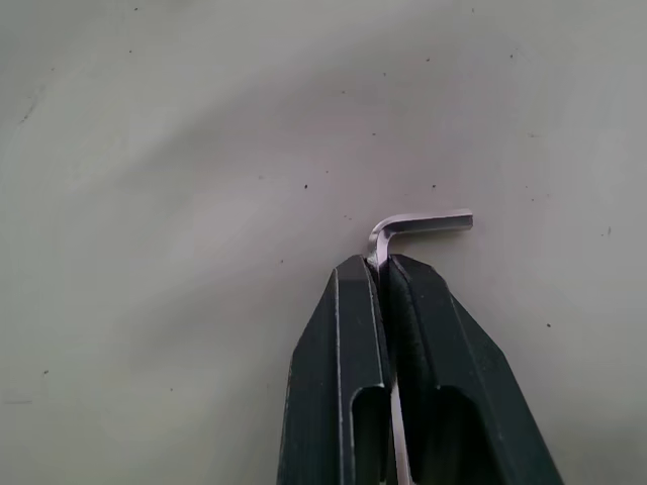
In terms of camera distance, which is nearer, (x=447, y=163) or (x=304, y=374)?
(x=304, y=374)

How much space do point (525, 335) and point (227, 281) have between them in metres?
0.074

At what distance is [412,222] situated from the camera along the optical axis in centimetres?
10.2

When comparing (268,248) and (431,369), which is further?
(268,248)

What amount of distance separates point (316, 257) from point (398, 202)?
26mm

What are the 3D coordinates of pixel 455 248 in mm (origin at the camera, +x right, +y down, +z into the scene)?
(34, 2, 101)

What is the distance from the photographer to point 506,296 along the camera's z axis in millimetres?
97

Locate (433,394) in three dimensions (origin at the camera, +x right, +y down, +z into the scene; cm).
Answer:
(1.7, 2.3, 6.1)

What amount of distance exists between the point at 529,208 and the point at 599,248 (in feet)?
0.064

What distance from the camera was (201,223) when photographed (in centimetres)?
10.6

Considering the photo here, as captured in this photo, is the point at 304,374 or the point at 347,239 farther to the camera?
the point at 347,239

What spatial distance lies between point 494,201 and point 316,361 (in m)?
0.067

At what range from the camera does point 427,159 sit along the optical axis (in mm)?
107

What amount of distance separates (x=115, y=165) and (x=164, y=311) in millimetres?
45

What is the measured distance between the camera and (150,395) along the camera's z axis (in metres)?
0.094

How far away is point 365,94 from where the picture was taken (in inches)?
4.44

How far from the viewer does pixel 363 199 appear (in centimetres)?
10.5

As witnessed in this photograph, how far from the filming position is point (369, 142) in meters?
0.109

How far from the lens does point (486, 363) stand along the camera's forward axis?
6.3 cm

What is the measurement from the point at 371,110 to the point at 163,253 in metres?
0.069

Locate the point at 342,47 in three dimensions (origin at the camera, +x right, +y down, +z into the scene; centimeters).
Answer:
(0.7, -5.7, 11.8)
